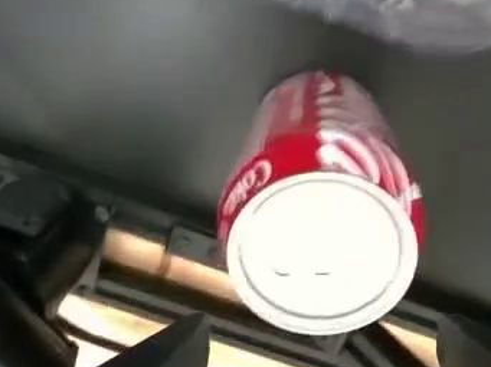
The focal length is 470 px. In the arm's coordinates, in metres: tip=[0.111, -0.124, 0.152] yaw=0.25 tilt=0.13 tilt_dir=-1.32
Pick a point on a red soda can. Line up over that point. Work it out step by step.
Red soda can: at (317, 249)
Spot straight below the gripper: (312, 254)
Error right in the picture ~ 0.001 m
Error up in the picture ~ 0.002 m
Picture right, in the arm's axes = (cos(yaw), sin(yaw)) = (cos(0.25), sin(0.25)) = (0.969, 0.247)
Picture up, in the arm's axes = (-sin(yaw), cos(yaw)) = (-0.247, 0.969)
Move = error right * picture right + error up * picture up = 0.001 * (0.969, 0.247) + 0.002 * (-0.247, 0.969) = (0.000, 0.002) m
Target = tip + move = (0.111, -0.124) + (0.000, 0.002) = (0.111, -0.122) m
Length of the move = sqrt(0.000**2 + 0.002**2) = 0.002 m
Lined up to begin with (within 0.02 m)? 0.002 < 0.02, so yes
